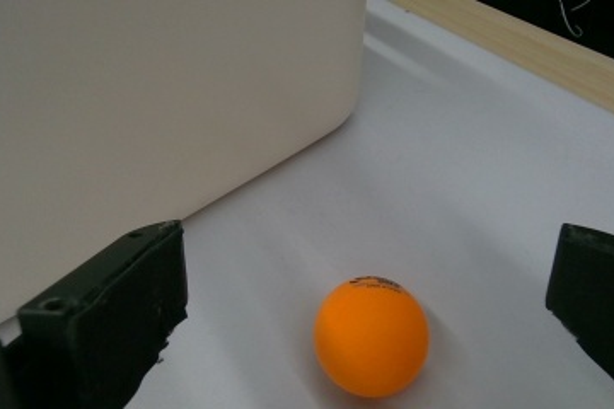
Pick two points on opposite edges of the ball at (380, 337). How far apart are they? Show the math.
Actual span ≈ 3.9 cm
Edges: (314, 337), (428, 337)
Span in the image = 428 - 314 = 114 px
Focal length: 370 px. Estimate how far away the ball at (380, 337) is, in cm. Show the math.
Distance from the camera = focal length · actual span / span in the image = 370 · 3.9 / 114 = 12.7 cm
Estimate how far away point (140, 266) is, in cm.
6.2
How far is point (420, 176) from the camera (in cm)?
20.1
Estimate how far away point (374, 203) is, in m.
0.192
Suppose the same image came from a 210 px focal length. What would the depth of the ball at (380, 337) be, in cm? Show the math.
Distance from the camera = focal length · actual span / span in the image = 210 · 3.9 / 114 = 7.2 cm
